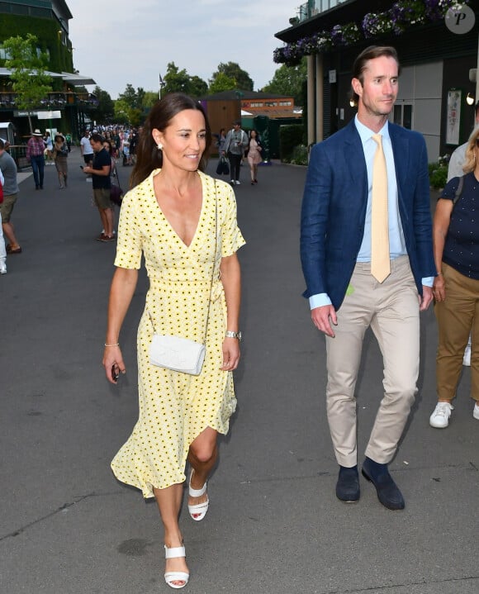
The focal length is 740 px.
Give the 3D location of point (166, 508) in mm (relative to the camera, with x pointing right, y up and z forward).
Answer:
(-322, -931, 3275)

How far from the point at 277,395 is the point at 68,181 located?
2426cm

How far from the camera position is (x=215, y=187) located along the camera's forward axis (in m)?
3.27

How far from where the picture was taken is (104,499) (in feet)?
13.2

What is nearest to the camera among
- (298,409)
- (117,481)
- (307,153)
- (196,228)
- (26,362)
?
(196,228)

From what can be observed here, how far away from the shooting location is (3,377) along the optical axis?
6086 mm

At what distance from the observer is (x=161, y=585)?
127 inches

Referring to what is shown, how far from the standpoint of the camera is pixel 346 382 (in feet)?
12.3

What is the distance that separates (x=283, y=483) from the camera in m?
4.12

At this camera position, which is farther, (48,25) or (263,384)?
(48,25)

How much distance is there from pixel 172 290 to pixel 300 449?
5.88 ft

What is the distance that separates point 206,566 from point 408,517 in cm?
106

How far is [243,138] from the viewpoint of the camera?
21.6m

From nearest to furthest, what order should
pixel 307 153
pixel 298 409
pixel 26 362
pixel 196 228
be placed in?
1. pixel 196 228
2. pixel 298 409
3. pixel 26 362
4. pixel 307 153

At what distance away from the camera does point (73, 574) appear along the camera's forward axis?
131 inches

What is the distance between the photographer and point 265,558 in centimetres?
340

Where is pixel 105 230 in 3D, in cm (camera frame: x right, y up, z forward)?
(-240, 118, 1330)

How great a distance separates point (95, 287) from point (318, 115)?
25474 mm

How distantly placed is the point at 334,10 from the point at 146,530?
25.4 meters

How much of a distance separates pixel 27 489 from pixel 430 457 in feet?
7.62

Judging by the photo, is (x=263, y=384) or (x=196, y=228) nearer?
(x=196, y=228)

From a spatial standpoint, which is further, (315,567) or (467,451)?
(467,451)

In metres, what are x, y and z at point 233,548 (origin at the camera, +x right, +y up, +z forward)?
(-0.03, -1.18, 3.51)
